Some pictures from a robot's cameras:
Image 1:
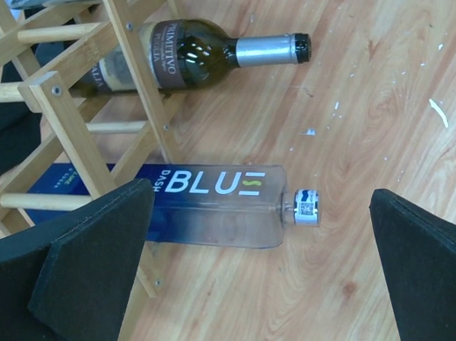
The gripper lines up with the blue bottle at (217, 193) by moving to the left.
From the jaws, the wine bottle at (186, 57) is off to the left as seen in the photo.
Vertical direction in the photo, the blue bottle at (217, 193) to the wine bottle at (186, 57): up.
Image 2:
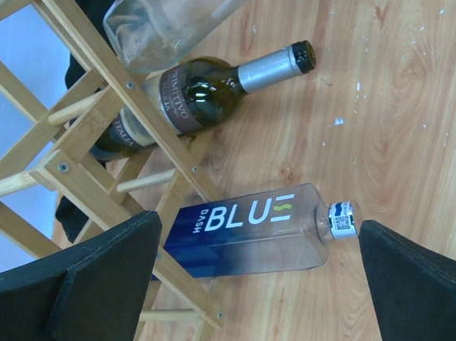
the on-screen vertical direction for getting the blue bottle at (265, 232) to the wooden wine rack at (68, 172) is up
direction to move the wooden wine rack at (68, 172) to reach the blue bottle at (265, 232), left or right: right
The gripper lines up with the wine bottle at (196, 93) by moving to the left.
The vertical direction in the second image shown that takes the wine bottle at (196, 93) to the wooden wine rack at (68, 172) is down.
